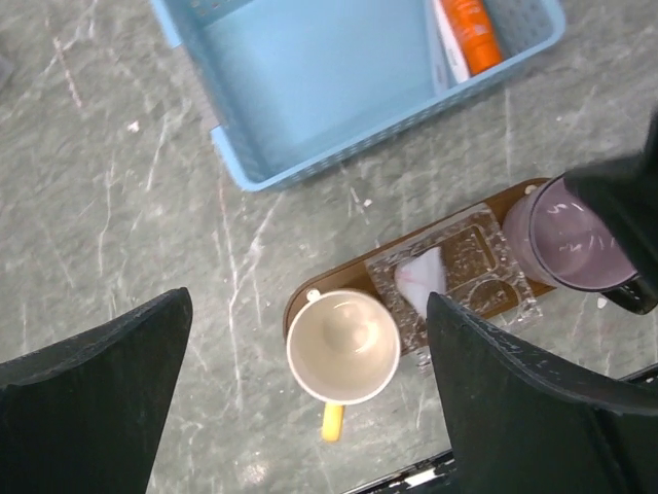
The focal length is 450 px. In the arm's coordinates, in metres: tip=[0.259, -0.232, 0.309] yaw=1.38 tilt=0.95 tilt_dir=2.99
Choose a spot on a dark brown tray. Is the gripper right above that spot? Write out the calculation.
Dark brown tray: at (346, 277)
Where the gripper would land: (330, 288)
Offset right in the picture ≈ 0.011 m
Offset up in the picture ≈ 0.008 m
Picture right, in the arm's axes = (cos(yaw), sin(yaw)) = (cos(1.38), sin(1.38)) = (0.190, 0.982)
Picture up, in the arm's axes = (-sin(yaw), cos(yaw)) = (-0.982, 0.190)
Move = offset right * picture right + offset up * picture up = 0.011 * (0.190, 0.982) + 0.008 * (-0.982, 0.190) = (-0.006, 0.012) m
Target = tip + move = (0.259, -0.232) + (-0.006, 0.012) = (0.253, -0.220) m
Length of the move = sqrt((-0.006)^2 + 0.012^2) = 0.013 m
Lined up (within 0.02 m)? 0.013 < 0.02, so yes
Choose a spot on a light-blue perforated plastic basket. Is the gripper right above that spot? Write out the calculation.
Light-blue perforated plastic basket: at (313, 66)
Where the gripper would land: (330, 288)
Offset right in the picture ≈ -0.025 m
Offset up in the picture ≈ 0.220 m
Picture right, in the arm's axes = (cos(yaw), sin(yaw)) = (cos(1.38), sin(1.38)) = (0.190, 0.982)
Picture up, in the arm's axes = (-sin(yaw), cos(yaw)) = (-0.982, 0.190)
Move = offset right * picture right + offset up * picture up = -0.025 * (0.190, 0.982) + 0.220 * (-0.982, 0.190) = (-0.221, 0.017) m
Target = tip + move = (0.259, -0.232) + (-0.221, 0.017) = (0.038, -0.215) m
Length of the move = sqrt((-0.221)^2 + 0.017^2) = 0.222 m
Lined up (within 0.02 m)? 0.222 >= 0.02, so no
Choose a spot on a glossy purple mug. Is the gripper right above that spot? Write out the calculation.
Glossy purple mug: at (568, 252)
Where the gripper would land: (330, 288)
Offset right in the picture ≈ 0.207 m
Offset up in the picture ≈ 0.031 m
Picture right, in the arm's axes = (cos(yaw), sin(yaw)) = (cos(1.38), sin(1.38)) = (0.190, 0.982)
Picture up, in the arm's axes = (-sin(yaw), cos(yaw)) = (-0.982, 0.190)
Move = offset right * picture right + offset up * picture up = 0.207 * (0.190, 0.982) + 0.031 * (-0.982, 0.190) = (0.009, 0.209) m
Target = tip + move = (0.259, -0.232) + (0.009, 0.209) = (0.268, -0.023) m
Length of the move = sqrt(0.009^2 + 0.209^2) = 0.209 m
Lined up (within 0.02 m)? 0.209 >= 0.02, so no
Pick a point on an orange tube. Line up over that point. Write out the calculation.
Orange tube: at (476, 57)
Where the gripper would land: (330, 288)
Offset right in the picture ≈ 0.129 m
Offset up in the picture ≈ 0.212 m
Picture right, in the arm's axes = (cos(yaw), sin(yaw)) = (cos(1.38), sin(1.38)) = (0.190, 0.982)
Picture up, in the arm's axes = (-sin(yaw), cos(yaw)) = (-0.982, 0.190)
Move = offset right * picture right + offset up * picture up = 0.129 * (0.190, 0.982) + 0.212 * (-0.982, 0.190) = (-0.184, 0.167) m
Target = tip + move = (0.259, -0.232) + (-0.184, 0.167) = (0.075, -0.065) m
Length of the move = sqrt((-0.184)^2 + 0.167^2) = 0.248 m
Already lined up (within 0.02 m)? 0.248 >= 0.02, so no
